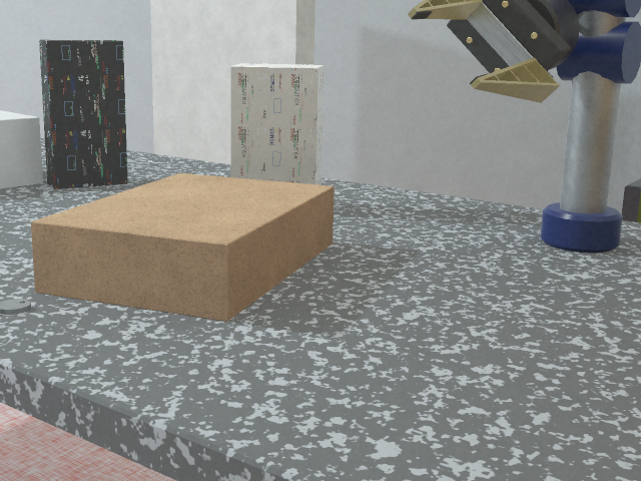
the box at <276, 122> observed depth: 91.3 cm
pixel <309, 227> observed depth: 73.9 cm
the key at <3, 309> observed depth: 59.2 cm
pixel <80, 125> observed depth: 103.4 cm
pixel <168, 265> observed depth: 59.6 cm
pixel <597, 123> observed depth: 78.3 cm
